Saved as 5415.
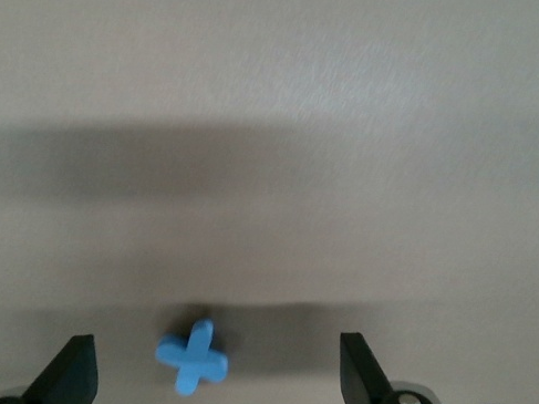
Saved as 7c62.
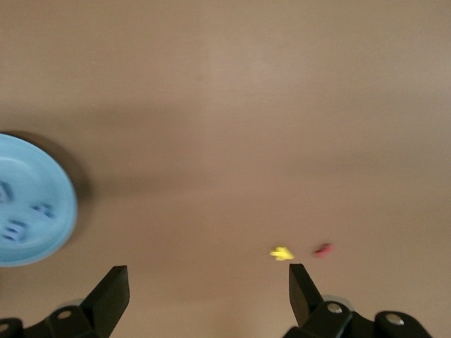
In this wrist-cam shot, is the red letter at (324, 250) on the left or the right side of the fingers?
Right.
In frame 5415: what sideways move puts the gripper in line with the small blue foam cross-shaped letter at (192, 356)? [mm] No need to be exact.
11 mm to the left.
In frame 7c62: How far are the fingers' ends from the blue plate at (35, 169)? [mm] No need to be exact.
357 mm.
